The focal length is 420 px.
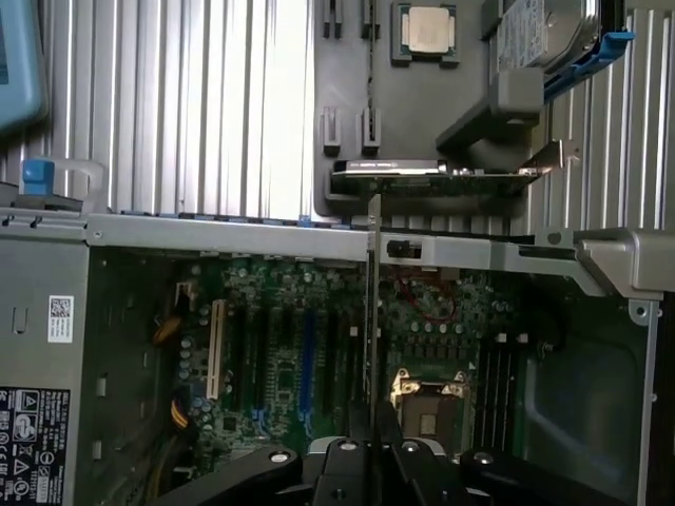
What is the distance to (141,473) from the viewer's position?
322 millimetres

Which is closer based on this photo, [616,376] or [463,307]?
[616,376]

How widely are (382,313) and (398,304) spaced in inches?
0.67

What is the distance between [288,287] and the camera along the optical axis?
1.243 ft

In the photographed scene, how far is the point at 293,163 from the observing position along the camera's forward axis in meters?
0.396

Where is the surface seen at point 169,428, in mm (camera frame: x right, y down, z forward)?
(-144, 147, 354)

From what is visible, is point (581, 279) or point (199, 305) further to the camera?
point (199, 305)

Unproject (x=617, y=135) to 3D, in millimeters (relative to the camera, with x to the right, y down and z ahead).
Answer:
(286, -125, 418)

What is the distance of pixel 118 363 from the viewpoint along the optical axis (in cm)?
27.1

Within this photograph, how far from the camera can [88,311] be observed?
8.96 inches

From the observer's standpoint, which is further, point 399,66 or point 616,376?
point 399,66

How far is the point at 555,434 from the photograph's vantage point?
34.6 centimetres

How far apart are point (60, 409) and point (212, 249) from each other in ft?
0.398

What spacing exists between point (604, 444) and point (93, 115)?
501 millimetres

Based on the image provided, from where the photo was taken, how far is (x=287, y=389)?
37.9 cm

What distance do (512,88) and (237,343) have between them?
0.295m

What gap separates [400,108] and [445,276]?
0.168m

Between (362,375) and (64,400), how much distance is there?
0.773ft

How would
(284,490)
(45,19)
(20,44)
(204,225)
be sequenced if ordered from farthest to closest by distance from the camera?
(45,19) > (20,44) > (204,225) > (284,490)

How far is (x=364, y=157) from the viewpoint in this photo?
15.57 inches

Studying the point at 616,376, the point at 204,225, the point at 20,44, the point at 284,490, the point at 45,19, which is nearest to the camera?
the point at 284,490

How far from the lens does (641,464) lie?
9.55 inches

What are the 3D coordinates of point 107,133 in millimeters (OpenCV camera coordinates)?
(-215, -117, 385)
